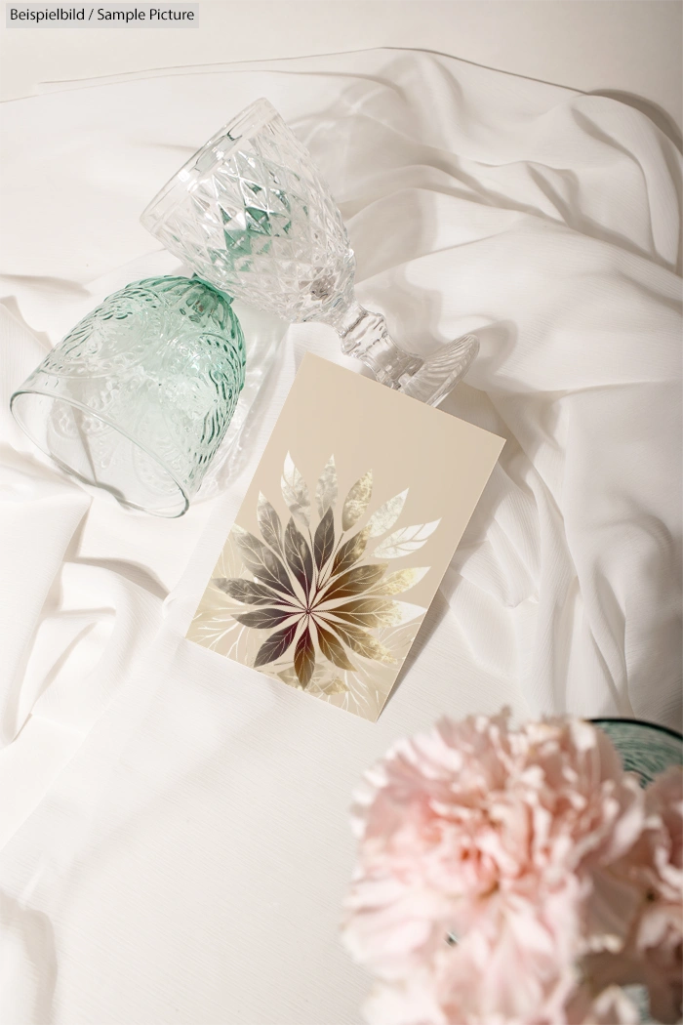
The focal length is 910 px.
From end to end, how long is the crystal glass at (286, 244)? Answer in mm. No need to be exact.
around 149 millimetres
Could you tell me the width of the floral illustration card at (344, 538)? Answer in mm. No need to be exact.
around 98 millimetres
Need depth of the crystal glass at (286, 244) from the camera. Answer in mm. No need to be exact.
around 391 millimetres
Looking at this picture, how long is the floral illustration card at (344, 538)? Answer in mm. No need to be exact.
around 145 millimetres
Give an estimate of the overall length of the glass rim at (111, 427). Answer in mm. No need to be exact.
around 94 millimetres
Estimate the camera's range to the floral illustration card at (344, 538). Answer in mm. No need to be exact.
around 425 millimetres
